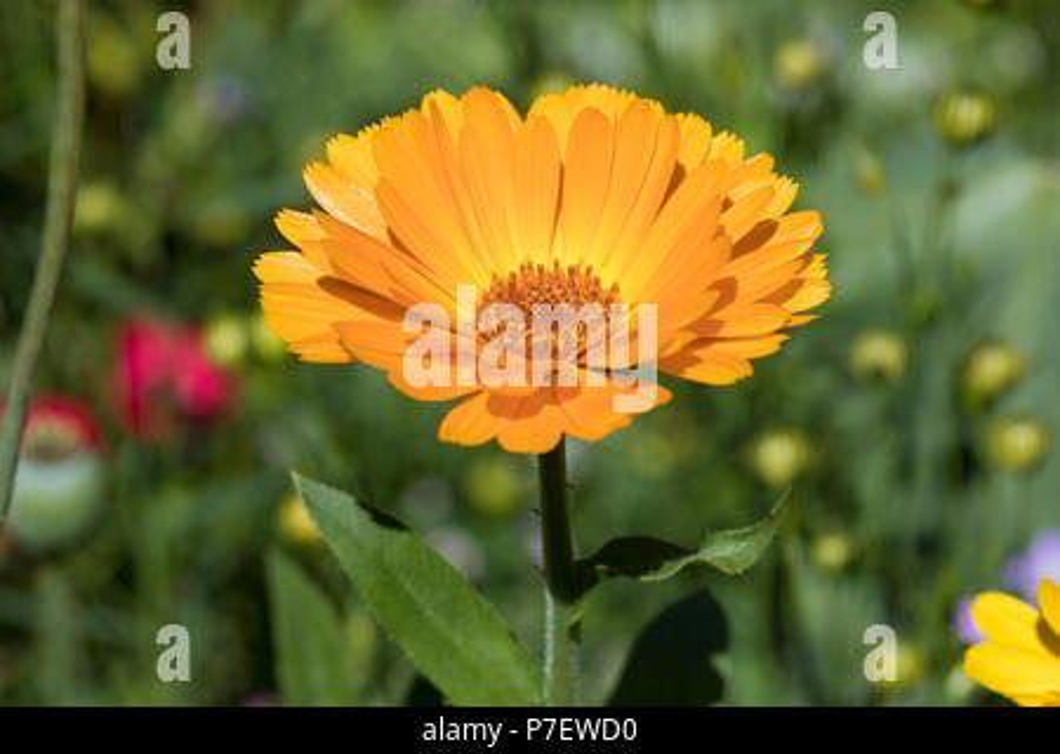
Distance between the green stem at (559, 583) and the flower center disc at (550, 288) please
I get 0.041 m.
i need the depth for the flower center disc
About 0.221 m.
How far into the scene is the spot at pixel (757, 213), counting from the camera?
Roughly 0.193 m.
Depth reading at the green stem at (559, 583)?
The green stem at (559, 583) sits about 0.194 m away.
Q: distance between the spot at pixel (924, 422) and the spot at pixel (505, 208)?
About 0.142 m apart.
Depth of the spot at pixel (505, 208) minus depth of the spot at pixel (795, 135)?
Close to -0.115 m.
